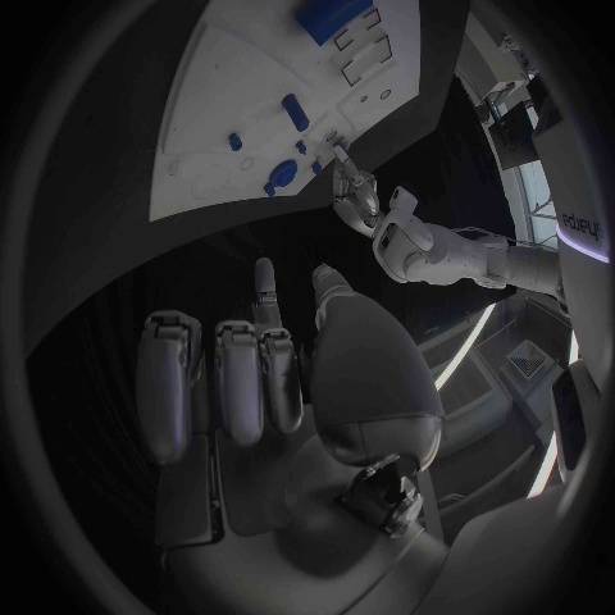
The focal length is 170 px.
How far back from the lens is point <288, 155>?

approx. 27.1cm

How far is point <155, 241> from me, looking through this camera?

approx. 22.8cm

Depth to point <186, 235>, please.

approx. 28.8cm

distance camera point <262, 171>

approx. 26.8cm

